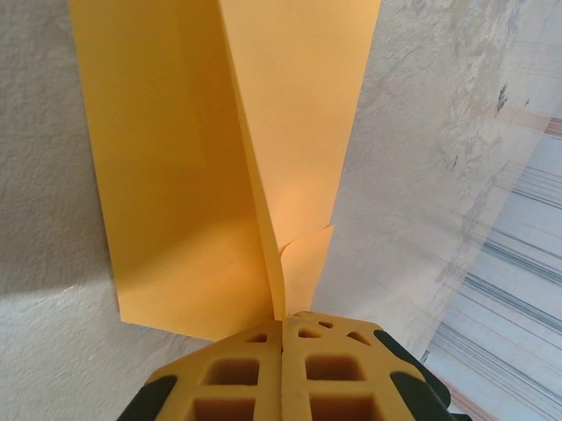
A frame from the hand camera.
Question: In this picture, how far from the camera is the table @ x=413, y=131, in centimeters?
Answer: The z-distance from the camera to the table @ x=413, y=131 is 18.5 cm.

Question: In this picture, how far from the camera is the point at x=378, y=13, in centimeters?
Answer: The z-distance from the camera to the point at x=378, y=13 is 12.1 cm.

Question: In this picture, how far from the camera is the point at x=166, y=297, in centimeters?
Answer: The z-distance from the camera to the point at x=166, y=297 is 10.4 cm.

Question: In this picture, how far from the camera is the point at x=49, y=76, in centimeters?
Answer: The z-distance from the camera to the point at x=49, y=76 is 6.3 cm.

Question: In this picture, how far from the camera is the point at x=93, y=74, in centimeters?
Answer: The z-distance from the camera to the point at x=93, y=74 is 6.7 cm.

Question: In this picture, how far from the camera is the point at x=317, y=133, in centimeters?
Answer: The z-distance from the camera to the point at x=317, y=133 is 12.4 cm.

